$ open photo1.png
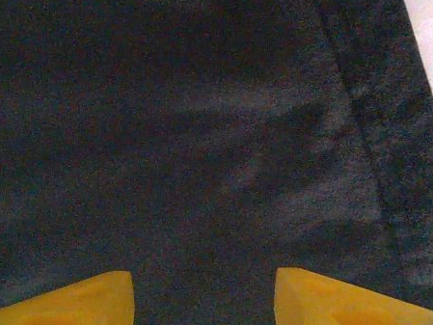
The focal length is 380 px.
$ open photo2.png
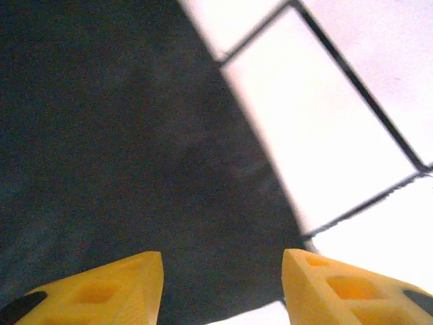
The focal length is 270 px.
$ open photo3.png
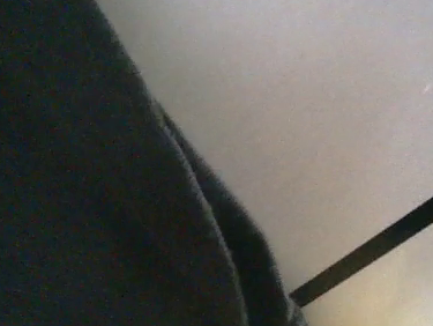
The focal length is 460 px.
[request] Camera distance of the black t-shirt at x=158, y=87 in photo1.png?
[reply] Approximately 13.6 cm.
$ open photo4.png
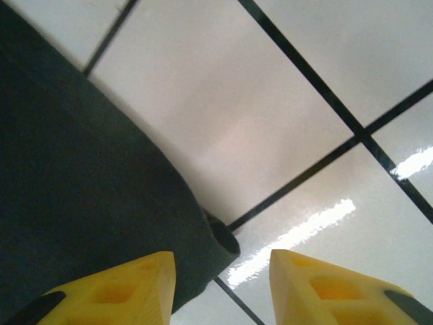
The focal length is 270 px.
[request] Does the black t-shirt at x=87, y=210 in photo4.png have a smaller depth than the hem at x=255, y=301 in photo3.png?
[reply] No.
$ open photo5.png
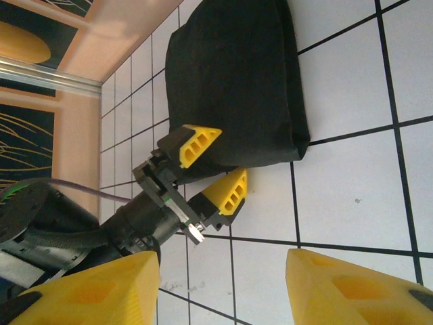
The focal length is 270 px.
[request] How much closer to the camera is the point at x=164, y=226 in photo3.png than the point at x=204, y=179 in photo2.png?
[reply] 7.7 cm.
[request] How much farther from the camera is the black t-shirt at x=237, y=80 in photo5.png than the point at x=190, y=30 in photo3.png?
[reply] 22.8 cm.
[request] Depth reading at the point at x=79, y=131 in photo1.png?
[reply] Approximately 14.6 cm.
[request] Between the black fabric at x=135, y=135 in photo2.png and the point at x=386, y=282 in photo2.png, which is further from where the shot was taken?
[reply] The black fabric at x=135, y=135 in photo2.png.
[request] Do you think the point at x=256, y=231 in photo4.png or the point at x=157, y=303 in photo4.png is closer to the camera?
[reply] The point at x=157, y=303 in photo4.png.
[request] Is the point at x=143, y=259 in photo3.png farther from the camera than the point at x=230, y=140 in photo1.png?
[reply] No.
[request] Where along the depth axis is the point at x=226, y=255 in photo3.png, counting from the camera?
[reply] Approximately 7.5 cm.
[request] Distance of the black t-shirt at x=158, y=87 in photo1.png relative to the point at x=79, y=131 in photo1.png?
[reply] Approximately 3.7 cm.
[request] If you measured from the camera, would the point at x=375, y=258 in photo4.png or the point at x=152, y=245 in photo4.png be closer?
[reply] The point at x=375, y=258 in photo4.png.
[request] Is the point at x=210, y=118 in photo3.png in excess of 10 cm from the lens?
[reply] No.
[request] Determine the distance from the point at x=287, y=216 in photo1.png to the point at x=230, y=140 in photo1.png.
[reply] Approximately 3.5 cm.
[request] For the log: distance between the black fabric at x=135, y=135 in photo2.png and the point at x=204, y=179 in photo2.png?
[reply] Approximately 4.7 cm.
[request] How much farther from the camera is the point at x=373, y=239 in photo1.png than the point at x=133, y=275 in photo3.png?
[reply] 6.0 cm.
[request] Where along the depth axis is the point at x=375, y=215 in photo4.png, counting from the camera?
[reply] Approximately 11.0 cm.
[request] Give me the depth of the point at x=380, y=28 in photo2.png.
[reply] Approximately 11.3 cm.
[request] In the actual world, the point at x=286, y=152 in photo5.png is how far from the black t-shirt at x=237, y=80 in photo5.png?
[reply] Approximately 9.8 cm.
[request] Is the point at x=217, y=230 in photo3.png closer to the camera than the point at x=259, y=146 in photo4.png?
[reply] Yes.
